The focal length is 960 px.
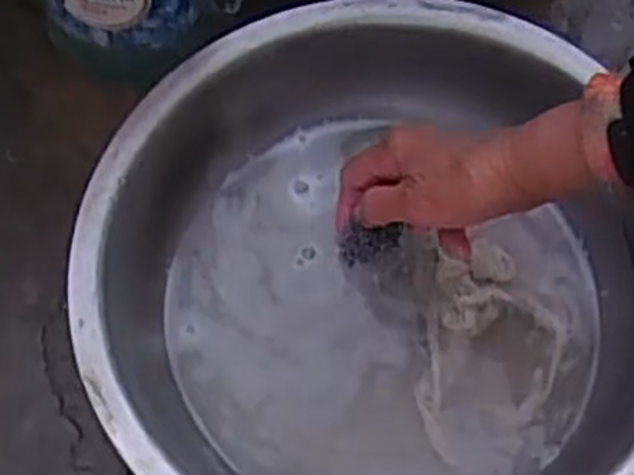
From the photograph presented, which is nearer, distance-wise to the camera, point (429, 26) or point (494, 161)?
point (494, 161)

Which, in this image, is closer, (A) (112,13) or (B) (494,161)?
(B) (494,161)

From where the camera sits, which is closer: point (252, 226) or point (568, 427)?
point (568, 427)

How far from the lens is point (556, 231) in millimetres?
645

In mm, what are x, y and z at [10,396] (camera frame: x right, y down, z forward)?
(-188, 97, 612)

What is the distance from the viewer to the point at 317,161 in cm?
66.1

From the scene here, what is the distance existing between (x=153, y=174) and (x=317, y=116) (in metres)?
0.120

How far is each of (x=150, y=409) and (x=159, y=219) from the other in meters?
0.138

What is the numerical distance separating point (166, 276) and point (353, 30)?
0.658 ft

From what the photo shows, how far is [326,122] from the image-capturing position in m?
0.664

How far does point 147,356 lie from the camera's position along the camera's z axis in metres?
0.582

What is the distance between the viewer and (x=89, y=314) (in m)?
0.535

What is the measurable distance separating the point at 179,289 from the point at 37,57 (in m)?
0.238

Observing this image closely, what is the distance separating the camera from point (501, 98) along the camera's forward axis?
621 millimetres

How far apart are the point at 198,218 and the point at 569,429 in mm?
273

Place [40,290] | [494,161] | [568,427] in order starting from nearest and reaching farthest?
[494,161] < [568,427] < [40,290]

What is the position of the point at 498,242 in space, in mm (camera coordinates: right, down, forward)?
(123, 3, 641)

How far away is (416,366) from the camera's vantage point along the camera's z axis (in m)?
0.603

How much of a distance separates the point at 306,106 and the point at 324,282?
0.391 ft

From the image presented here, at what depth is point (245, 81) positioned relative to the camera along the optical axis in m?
0.625

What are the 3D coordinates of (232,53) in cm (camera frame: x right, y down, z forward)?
(-5.4, -11.8, 61.3)

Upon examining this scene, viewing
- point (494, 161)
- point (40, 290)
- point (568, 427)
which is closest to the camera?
point (494, 161)

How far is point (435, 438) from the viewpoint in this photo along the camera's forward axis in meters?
0.582
